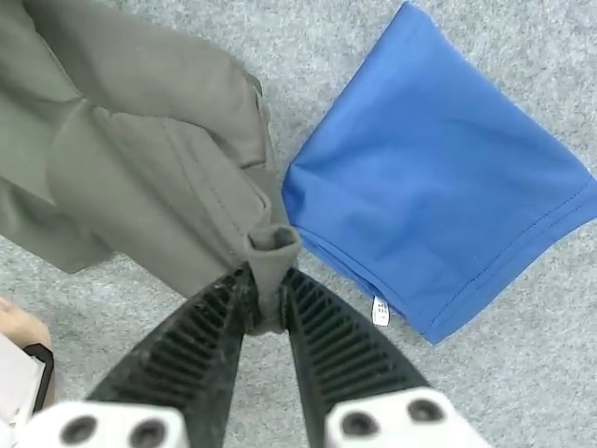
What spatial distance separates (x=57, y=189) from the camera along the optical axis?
212 millimetres

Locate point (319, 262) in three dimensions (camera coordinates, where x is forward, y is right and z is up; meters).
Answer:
(0.279, 0.017, -0.029)

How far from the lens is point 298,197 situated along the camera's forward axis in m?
0.237

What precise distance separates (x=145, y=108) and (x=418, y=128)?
149mm

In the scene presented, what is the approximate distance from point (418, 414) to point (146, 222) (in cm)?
17.2

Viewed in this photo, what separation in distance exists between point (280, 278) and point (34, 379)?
204 millimetres

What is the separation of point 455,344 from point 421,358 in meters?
0.029

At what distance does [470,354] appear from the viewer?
33.1 centimetres

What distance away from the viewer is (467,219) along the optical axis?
0.267m

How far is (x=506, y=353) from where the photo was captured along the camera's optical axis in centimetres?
33.8

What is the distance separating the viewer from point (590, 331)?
348mm

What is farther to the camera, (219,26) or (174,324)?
(219,26)

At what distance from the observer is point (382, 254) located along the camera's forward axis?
0.247 meters

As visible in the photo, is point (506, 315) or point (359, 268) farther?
point (506, 315)

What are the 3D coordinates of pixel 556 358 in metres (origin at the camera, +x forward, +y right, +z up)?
(0.351, 0.217, -0.116)

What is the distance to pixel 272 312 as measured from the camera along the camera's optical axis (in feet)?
0.427

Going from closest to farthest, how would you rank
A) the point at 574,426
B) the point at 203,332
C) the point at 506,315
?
the point at 203,332 < the point at 506,315 < the point at 574,426

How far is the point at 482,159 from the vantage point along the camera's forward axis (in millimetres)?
254

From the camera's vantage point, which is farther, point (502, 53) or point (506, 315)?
point (506, 315)

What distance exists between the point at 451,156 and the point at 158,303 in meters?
0.199

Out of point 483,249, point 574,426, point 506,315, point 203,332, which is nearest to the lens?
point 203,332

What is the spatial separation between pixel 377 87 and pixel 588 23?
0.148 m

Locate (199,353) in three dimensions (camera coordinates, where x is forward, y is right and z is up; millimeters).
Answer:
(94, -21, -30)
